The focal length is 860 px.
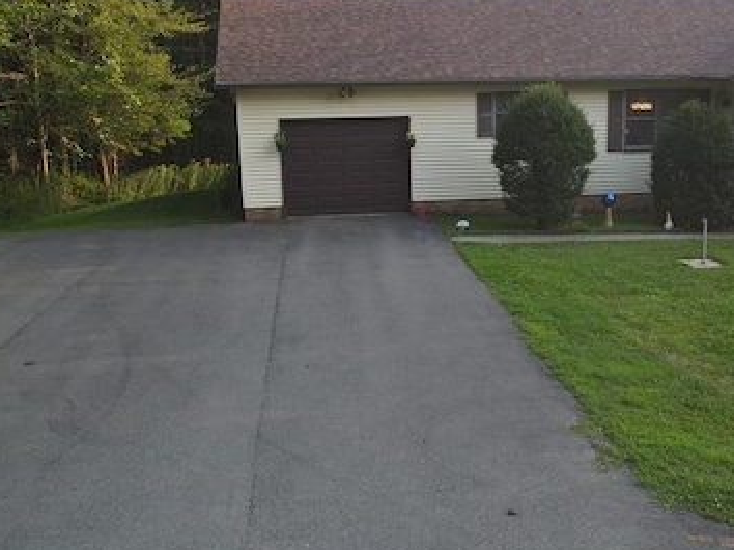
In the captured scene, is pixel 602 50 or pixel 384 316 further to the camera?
pixel 602 50

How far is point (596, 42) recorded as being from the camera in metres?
18.4

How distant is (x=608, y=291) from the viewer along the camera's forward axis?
35.1ft

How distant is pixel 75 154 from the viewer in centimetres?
2426

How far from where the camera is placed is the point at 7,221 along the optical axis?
19670 millimetres

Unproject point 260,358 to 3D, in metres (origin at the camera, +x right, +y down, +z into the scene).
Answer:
(-1.03, 0.82, 8.72)

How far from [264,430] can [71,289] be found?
6.58 metres

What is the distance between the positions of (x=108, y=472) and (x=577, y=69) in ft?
45.7

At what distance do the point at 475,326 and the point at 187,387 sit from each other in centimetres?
317

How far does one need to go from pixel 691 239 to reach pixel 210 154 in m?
17.2

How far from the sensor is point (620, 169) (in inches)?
703

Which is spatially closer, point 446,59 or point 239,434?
point 239,434

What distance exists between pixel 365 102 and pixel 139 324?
8.65 metres

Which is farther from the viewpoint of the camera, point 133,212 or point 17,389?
point 133,212

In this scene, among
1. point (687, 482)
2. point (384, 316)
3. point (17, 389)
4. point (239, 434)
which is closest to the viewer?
point (687, 482)

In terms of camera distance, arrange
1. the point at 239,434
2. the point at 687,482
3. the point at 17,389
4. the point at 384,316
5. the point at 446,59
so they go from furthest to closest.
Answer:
the point at 446,59, the point at 384,316, the point at 17,389, the point at 239,434, the point at 687,482

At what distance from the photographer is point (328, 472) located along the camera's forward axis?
5914mm

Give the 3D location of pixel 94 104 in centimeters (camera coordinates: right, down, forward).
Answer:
(-631, -398, 2122)

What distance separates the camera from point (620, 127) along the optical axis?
1774 cm

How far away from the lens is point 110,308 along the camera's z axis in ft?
36.8

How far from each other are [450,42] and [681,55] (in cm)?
493

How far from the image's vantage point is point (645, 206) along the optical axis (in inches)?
705

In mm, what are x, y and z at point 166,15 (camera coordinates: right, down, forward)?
(-5048, -6639, 22966)
